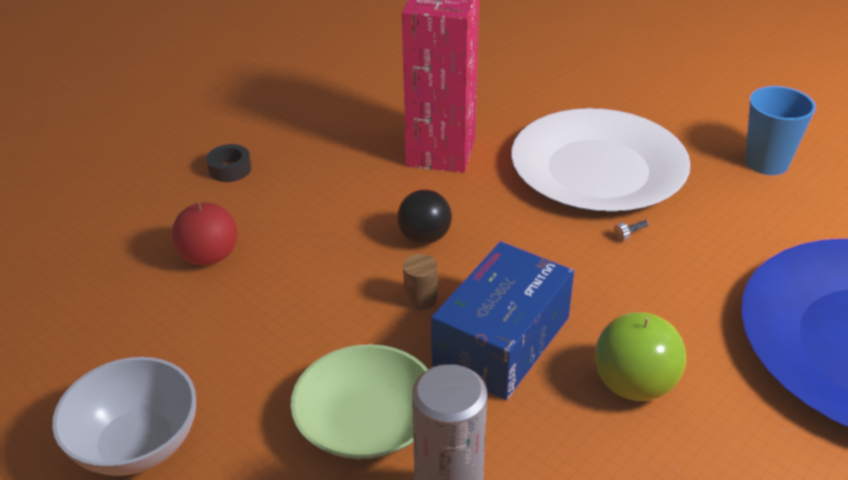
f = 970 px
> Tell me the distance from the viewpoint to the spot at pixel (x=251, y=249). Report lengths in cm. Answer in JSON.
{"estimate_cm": 101}
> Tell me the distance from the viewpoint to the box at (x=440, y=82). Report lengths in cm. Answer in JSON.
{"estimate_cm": 104}
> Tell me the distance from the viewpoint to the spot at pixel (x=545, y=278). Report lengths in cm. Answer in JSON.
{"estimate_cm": 88}
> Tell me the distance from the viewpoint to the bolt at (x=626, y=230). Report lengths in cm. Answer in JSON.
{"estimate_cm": 100}
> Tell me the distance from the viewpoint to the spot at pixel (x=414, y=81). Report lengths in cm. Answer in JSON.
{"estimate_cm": 104}
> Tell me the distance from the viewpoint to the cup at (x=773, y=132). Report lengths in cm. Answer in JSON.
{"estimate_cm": 105}
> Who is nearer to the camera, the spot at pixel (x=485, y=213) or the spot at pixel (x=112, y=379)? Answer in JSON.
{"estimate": "spot at pixel (x=112, y=379)"}
